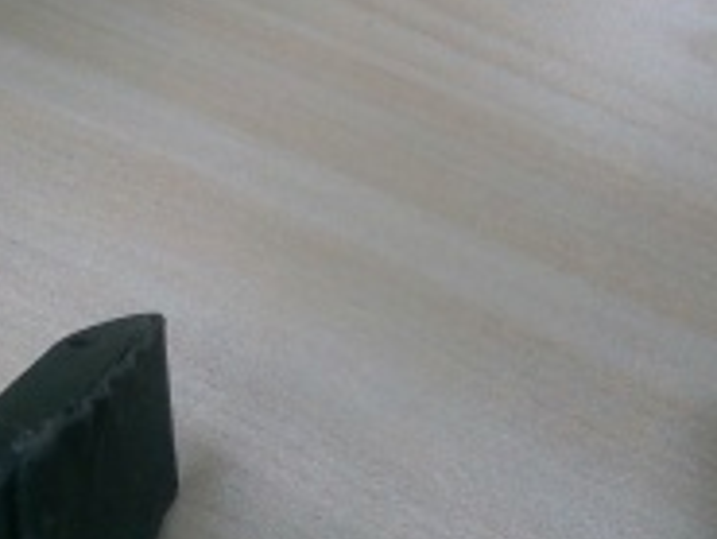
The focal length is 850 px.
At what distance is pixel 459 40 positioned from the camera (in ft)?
0.471

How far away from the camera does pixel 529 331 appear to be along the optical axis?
11.4 cm

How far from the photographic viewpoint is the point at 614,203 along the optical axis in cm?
12.5

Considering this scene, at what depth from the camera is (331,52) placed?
0.143m

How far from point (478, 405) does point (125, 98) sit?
7.6cm

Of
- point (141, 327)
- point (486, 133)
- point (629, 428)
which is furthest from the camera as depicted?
point (486, 133)

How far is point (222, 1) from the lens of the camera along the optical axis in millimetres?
151

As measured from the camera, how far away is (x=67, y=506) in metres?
0.066

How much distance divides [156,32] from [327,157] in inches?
1.59

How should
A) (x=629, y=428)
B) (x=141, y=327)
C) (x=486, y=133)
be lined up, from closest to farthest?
(x=141, y=327)
(x=629, y=428)
(x=486, y=133)

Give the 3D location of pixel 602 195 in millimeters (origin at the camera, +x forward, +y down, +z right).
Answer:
(126, -11, 37)

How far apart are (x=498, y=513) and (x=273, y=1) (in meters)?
0.096

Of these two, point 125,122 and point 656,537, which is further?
point 125,122

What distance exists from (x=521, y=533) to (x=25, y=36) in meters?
0.115

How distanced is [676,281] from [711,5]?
5.8 cm

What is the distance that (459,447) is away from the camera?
0.347 ft

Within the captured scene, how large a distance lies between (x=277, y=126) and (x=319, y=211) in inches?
0.71

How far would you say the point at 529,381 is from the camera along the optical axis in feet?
0.362

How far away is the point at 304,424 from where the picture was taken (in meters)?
0.108

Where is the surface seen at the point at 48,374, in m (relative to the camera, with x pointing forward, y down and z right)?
(0.076, 0.009, -0.027)

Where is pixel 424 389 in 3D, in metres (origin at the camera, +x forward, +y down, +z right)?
(0.110, 0.016, 0.009)

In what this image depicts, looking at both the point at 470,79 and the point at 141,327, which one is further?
the point at 470,79

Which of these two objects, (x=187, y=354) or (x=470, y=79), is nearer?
(x=187, y=354)
